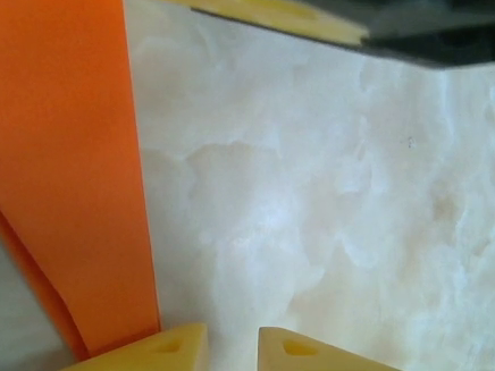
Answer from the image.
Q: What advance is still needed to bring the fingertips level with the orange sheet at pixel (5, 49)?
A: It's 0.2 inches.
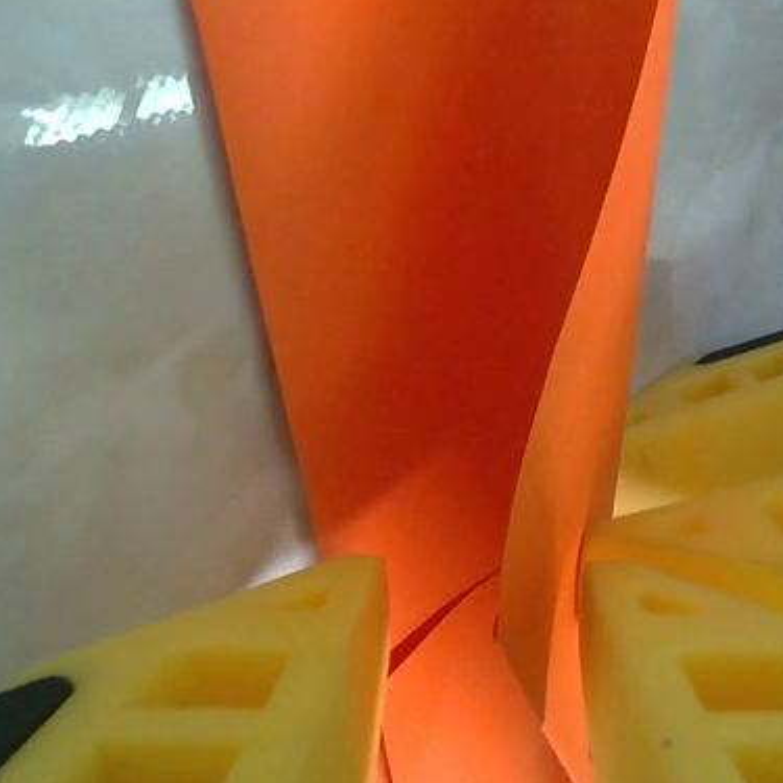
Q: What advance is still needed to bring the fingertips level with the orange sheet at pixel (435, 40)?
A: It's 1.4 inches.
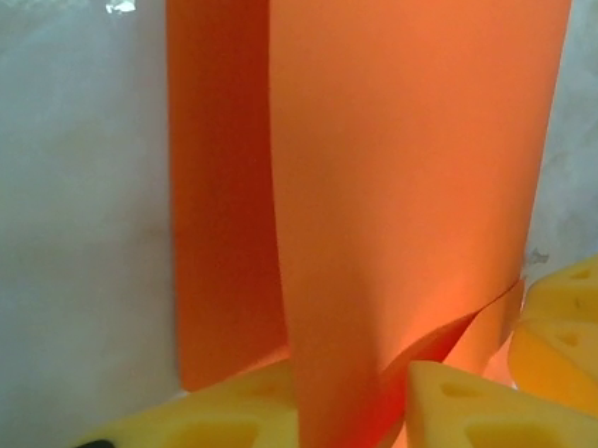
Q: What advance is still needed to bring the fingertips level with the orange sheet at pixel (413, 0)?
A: It's 0.7 inches.
